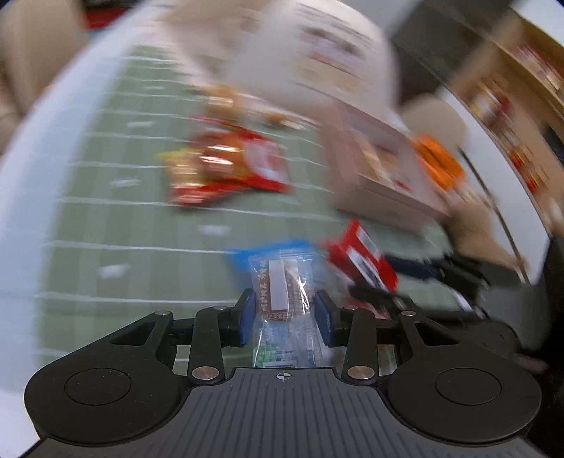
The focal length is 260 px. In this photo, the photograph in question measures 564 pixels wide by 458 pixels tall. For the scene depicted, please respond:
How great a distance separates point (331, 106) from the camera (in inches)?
15.80

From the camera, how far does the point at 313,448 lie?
3.9cm

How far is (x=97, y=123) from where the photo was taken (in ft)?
0.811

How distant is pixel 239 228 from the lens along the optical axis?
267mm

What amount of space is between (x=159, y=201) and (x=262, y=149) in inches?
5.89

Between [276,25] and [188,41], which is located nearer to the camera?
[276,25]

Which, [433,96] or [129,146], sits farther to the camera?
[433,96]

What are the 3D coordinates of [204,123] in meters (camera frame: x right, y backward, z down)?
(-0.106, -0.324, -0.146)

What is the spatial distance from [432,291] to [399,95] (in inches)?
63.31

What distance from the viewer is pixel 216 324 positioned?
0.085 m

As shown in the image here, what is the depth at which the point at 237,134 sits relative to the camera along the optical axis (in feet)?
1.000

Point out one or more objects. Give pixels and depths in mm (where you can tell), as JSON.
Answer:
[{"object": "orange packet", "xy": [437, 161], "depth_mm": 520}, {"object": "green checked mat", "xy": [123, 228], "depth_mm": 210}, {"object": "clear-wrapped brown snack", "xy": [282, 285]}, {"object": "blue packet", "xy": [268, 249]}]

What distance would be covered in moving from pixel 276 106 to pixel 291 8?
0.187 m

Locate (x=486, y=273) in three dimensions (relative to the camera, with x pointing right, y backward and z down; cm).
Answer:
(17.0, -17.2, 3.5)

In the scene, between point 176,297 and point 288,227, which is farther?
point 288,227

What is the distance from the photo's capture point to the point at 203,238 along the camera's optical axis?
0.799 ft

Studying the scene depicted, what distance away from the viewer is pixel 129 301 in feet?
0.599

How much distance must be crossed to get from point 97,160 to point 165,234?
0.122 meters
